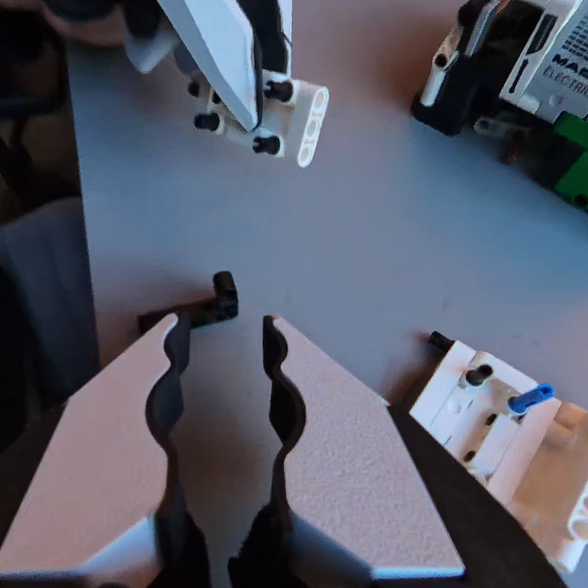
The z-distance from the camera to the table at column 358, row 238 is 201 millimetres.
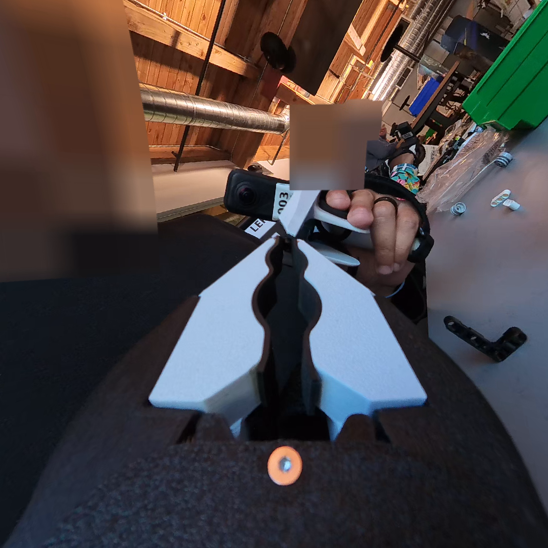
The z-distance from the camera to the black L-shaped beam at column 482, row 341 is 169 millimetres.
